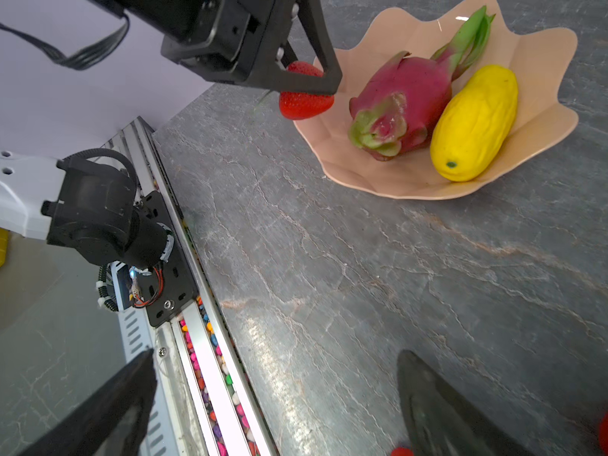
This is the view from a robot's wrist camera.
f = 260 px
- When the fruit bowl at 535,54 is dragged toward the photo's centre, which side of it trails, right or left?
- Right.
- If the arm was aimed at the yellow fruit at 477,117 but stopped at the red strawberry at 300,106, on which side of its target did it miss, left or right?
- Left.
- If the dragon fruit at 396,110 were nudged slightly to the right in the image, would the gap between it and the red strawberry at 300,106 in the photo shrink?
- No.
- If you covered the half of the photo that does show the dragon fruit at 396,110, which half would stay visible, right or left?
- Left.
